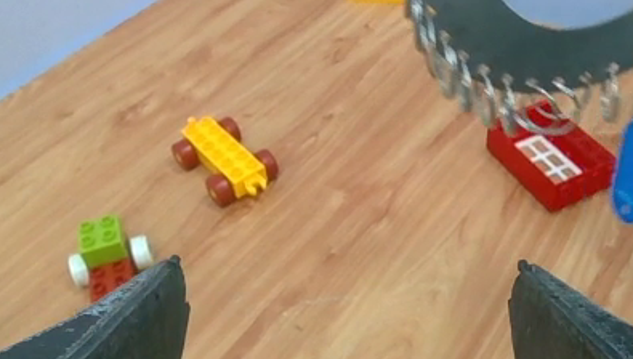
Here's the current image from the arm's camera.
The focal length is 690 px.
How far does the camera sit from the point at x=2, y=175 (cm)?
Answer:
67.8 cm.
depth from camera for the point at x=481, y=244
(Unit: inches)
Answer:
21.7 in.
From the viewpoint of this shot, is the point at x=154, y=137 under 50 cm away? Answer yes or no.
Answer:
No.
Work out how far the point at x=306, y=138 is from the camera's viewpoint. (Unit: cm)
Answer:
67.0 cm.
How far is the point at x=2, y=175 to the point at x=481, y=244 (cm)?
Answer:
45.4 cm.
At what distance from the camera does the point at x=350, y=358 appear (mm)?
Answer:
487 mm.
